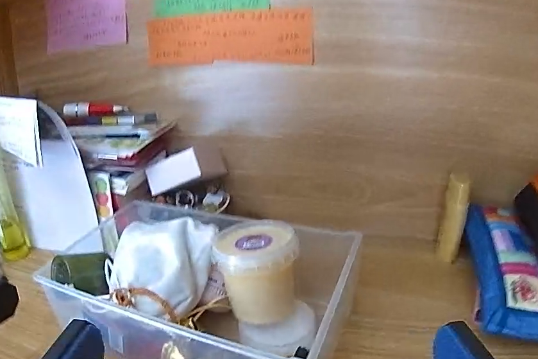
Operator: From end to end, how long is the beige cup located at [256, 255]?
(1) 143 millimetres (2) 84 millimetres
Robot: 2
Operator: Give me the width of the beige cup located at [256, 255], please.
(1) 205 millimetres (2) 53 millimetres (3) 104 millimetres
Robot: 2
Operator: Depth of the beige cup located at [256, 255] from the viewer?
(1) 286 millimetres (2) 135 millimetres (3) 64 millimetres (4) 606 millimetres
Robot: 1
